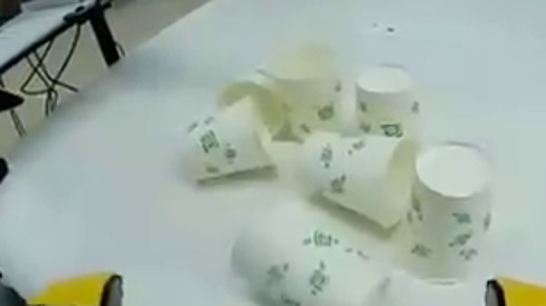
What's the depth of the white paper cup @ [230, 141] in this frame?
a. 2.8 inches
b. 13.5 inches
c. 6.1 inches
Answer: b
is the white paper cup @ [230, 141] over 3.8 inches wide
a. Yes
b. No
Answer: b
